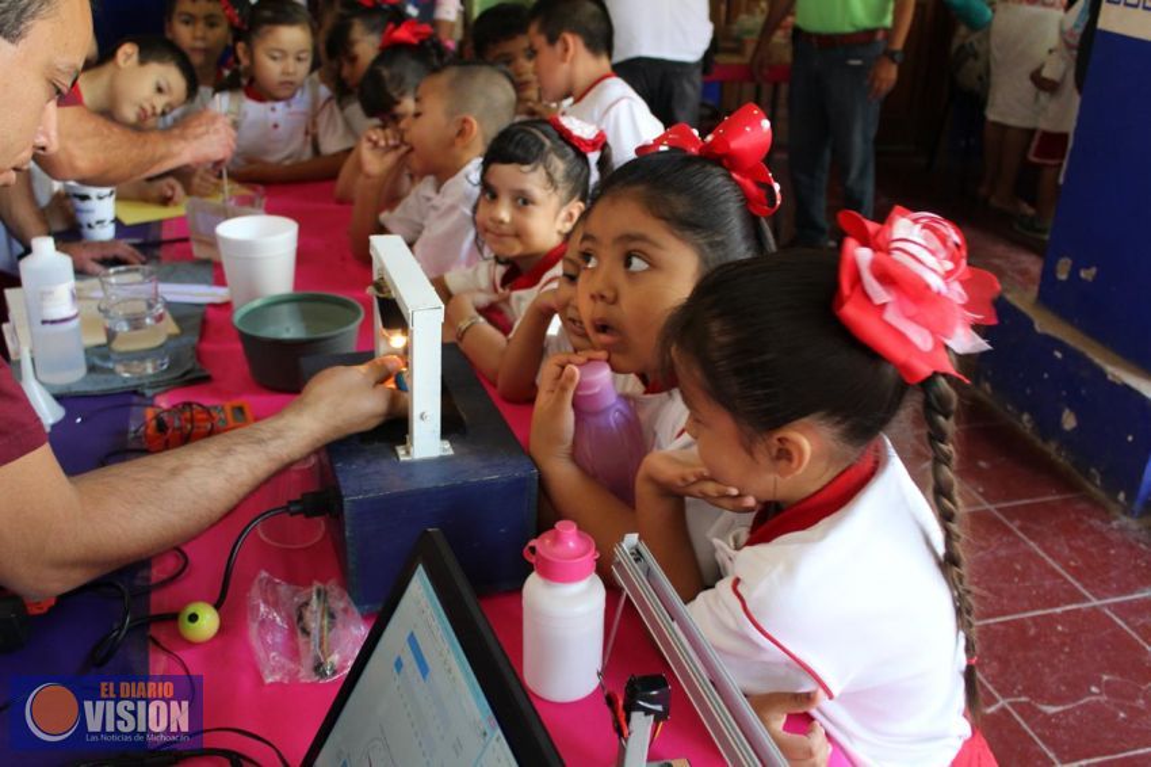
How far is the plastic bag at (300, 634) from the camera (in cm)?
109.7
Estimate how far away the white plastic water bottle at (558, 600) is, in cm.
97.3
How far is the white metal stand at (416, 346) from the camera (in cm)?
112.0
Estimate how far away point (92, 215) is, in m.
2.25
